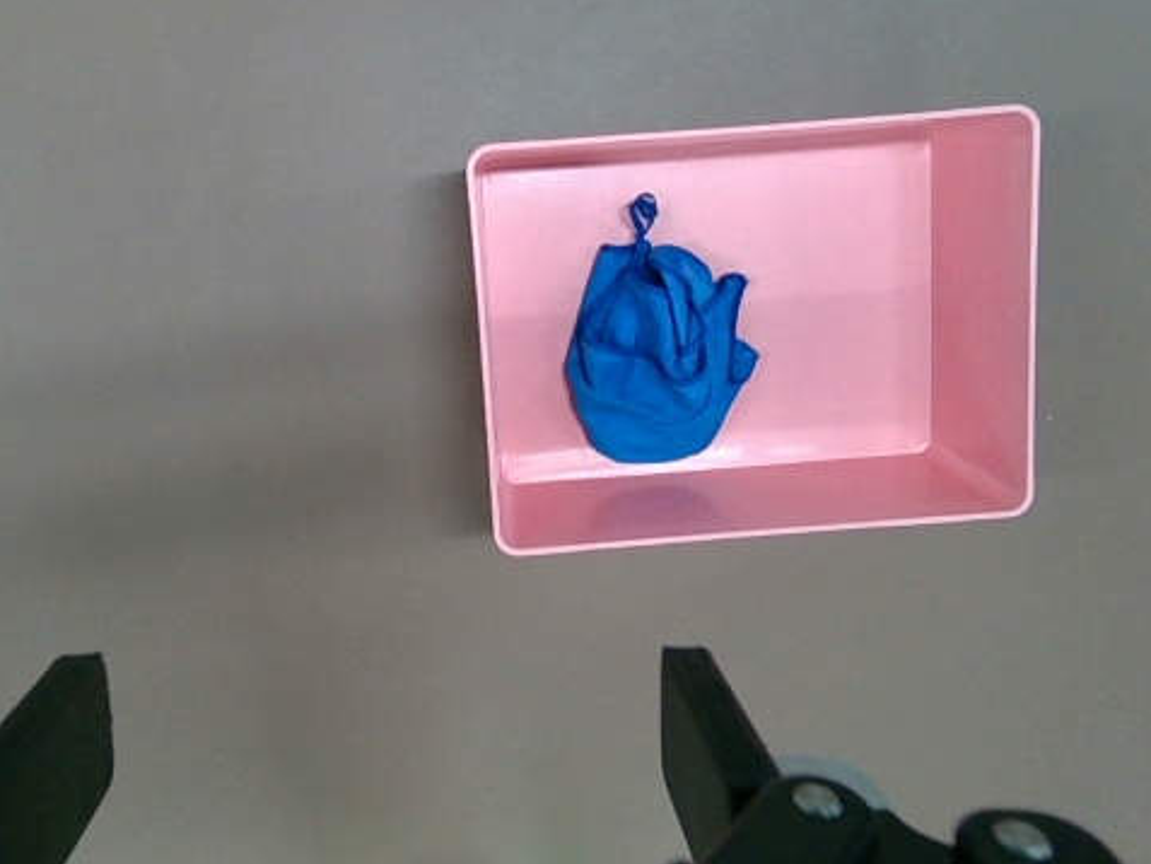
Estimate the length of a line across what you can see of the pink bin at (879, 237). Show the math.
Physical span ≈ 33.2 cm
Opposite edges: (483, 351), (1034, 310)
Apparent span = √((1034 − 483)² + (351 − 310)²) = 553 px
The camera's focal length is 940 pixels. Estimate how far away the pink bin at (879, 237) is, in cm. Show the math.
Depth = focal length × physical span / apparent span = 940 × 33.2 / 553 = 56.4 cm
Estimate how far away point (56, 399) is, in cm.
63.9
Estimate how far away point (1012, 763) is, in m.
0.68
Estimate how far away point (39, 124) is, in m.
0.61
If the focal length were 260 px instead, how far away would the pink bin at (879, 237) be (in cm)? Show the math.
Depth = focal length × physical span / apparent span = 260 × 33.2 / 553 = 15.6 cm
